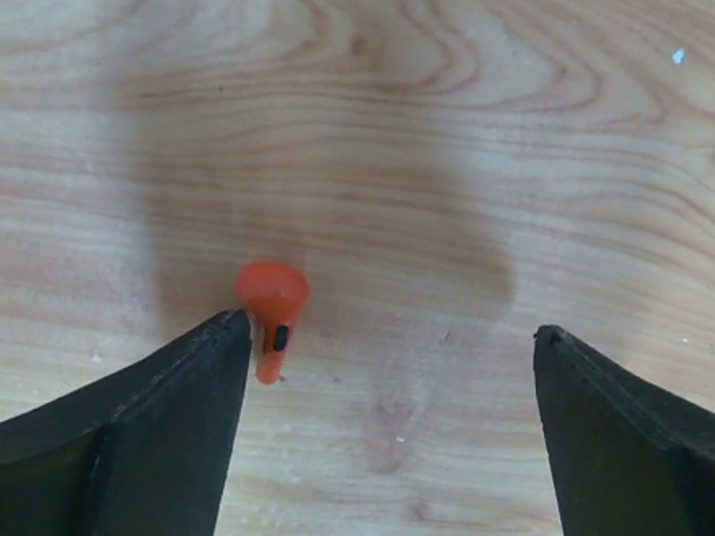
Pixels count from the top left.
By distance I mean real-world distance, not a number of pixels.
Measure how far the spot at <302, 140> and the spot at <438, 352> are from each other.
6.5 centimetres.
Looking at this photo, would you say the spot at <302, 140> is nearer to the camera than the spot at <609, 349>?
Yes.
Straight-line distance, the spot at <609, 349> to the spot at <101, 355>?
13.2 centimetres.
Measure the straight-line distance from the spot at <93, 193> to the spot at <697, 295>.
15.5 centimetres.
